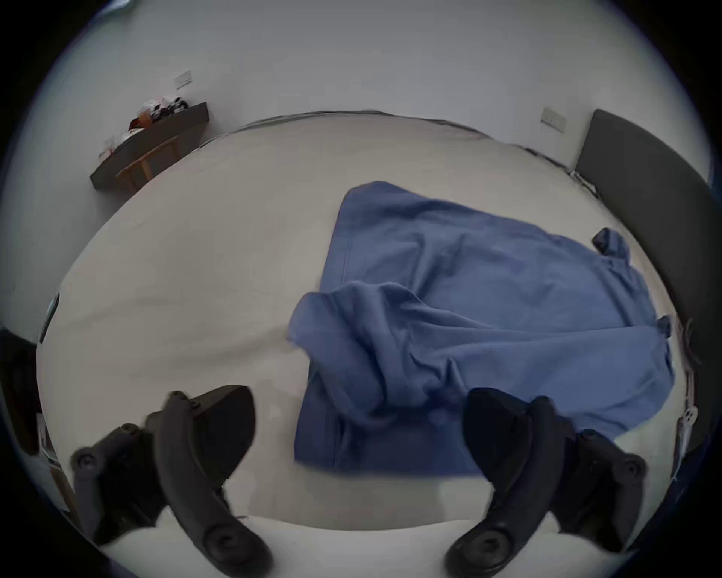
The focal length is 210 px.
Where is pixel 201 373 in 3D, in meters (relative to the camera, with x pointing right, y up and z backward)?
(-0.125, -0.066, -0.129)

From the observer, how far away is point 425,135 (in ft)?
1.824

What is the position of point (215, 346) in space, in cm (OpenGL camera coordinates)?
(-11.8, -4.5, -14.3)

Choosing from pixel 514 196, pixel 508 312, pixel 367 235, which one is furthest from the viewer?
pixel 514 196

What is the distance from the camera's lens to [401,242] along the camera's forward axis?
0.659 ft

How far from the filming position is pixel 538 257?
20.5cm

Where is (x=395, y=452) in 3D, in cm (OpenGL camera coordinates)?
(2.0, -9.5, -10.0)

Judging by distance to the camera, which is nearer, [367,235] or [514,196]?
[367,235]

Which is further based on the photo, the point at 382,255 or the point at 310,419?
the point at 382,255

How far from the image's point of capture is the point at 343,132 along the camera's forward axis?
54.0 cm

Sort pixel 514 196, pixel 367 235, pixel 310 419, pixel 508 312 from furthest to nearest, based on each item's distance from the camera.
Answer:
pixel 514 196 > pixel 367 235 > pixel 508 312 > pixel 310 419

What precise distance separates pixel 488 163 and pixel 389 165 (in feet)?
1.028

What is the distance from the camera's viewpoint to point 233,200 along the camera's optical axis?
0.930ft

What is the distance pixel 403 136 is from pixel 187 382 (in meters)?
0.719

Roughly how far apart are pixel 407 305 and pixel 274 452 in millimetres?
136

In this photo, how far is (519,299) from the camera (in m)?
0.170

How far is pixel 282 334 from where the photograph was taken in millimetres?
154

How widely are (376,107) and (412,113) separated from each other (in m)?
0.179

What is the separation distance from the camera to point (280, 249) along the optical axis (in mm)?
210

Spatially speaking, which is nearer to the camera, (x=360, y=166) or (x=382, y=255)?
(x=382, y=255)

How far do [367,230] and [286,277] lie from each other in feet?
0.310

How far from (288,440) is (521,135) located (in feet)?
4.635

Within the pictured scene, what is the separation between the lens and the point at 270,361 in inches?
5.52
